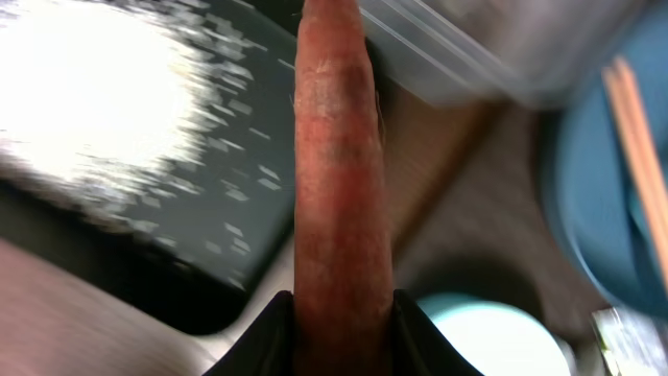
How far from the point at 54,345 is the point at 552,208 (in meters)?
0.325

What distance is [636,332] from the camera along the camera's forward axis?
23.9cm

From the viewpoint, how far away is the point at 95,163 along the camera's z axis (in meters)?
0.204

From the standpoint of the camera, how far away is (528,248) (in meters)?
0.242

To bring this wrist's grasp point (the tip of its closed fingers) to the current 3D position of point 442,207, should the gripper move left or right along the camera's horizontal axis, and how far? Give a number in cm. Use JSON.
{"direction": "right", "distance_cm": 7.3}

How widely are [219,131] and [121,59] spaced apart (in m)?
0.070

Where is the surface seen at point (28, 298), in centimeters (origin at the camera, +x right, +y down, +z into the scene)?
(-18.9, 6.7, 20.6)

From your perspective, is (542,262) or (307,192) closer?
(307,192)

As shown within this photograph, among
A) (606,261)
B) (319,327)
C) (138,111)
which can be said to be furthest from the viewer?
(606,261)

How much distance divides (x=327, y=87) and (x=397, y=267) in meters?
0.169

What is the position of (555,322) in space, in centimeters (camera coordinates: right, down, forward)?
(16.3, 9.9, 25.0)

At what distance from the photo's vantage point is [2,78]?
0.195 m

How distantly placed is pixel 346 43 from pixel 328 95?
17 millimetres

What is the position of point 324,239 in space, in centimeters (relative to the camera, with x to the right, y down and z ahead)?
(-0.3, 1.2, 8.0)

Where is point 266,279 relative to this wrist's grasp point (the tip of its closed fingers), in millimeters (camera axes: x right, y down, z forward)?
(-45, 26, 127)

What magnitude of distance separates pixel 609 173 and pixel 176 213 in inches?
11.68

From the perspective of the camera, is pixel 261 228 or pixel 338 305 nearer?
pixel 338 305

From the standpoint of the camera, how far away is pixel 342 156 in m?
0.086

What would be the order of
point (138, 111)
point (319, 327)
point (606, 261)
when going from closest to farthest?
point (319, 327) < point (138, 111) < point (606, 261)

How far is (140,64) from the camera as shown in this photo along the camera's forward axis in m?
0.202

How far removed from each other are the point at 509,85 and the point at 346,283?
0.360 feet

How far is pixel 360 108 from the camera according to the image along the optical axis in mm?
91

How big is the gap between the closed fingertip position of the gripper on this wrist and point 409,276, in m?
0.150

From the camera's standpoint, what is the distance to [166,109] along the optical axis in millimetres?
206

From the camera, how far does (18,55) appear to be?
195mm

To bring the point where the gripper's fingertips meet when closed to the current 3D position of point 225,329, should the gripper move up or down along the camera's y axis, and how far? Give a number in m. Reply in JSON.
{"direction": "down", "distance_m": 0.059}

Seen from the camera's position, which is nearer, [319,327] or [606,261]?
[319,327]
